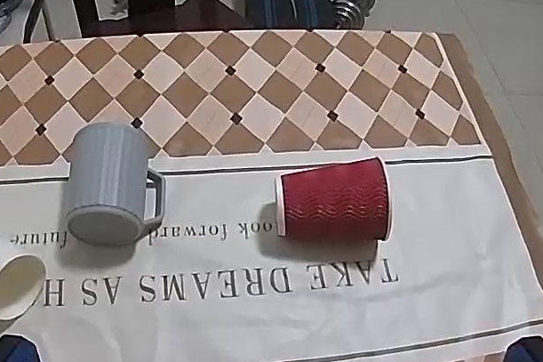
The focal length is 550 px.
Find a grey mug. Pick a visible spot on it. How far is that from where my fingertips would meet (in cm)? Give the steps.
Where the fingertips would meet: pixel (275, 333), depth: about 12.9 cm
Grey mug: pixel (105, 195), depth: about 51.0 cm
Ahead = object depth - fingertip depth = 51.0 - 12.9 = 38.1 cm
Right of the fingertips: about -16.0 cm
Down from the fingertips: about -2.4 cm
Distance = sqrt(ahead^2 + right^2 + down^2) = sqrt(38.1^2 + (-16.0)^2 + (-2.4)^2) = 41.4 cm
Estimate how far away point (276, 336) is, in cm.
53.0
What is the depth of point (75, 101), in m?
0.674
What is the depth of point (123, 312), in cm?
52.5
